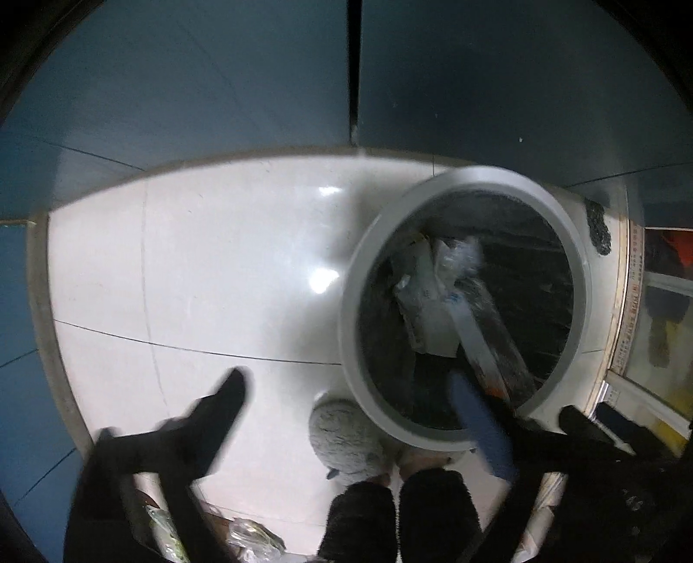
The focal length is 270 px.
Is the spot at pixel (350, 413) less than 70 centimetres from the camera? Yes.
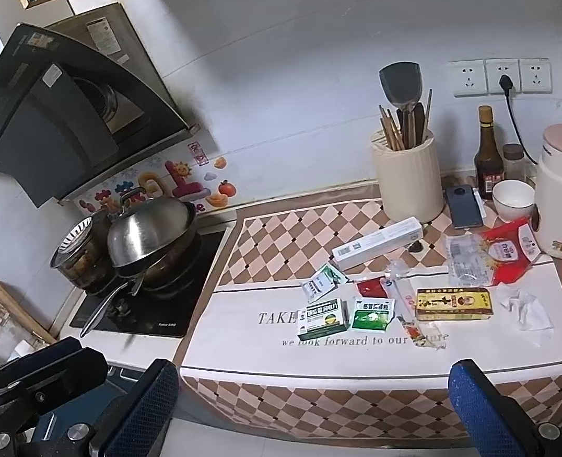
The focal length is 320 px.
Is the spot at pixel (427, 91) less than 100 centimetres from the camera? Yes.
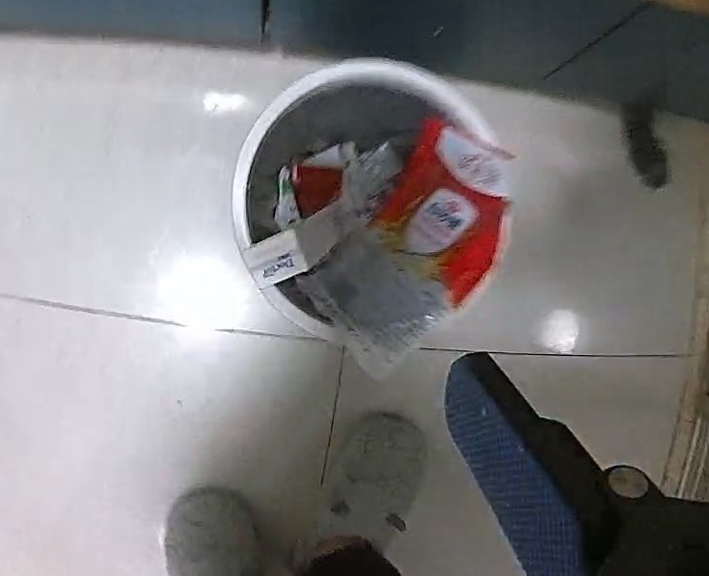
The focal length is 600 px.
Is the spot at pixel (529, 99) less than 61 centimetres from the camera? No.
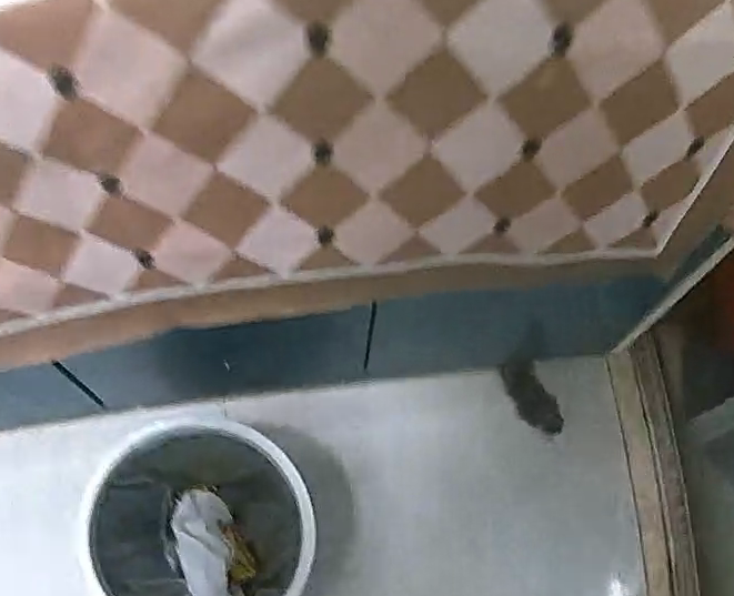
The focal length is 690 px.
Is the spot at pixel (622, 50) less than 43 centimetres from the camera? Yes.
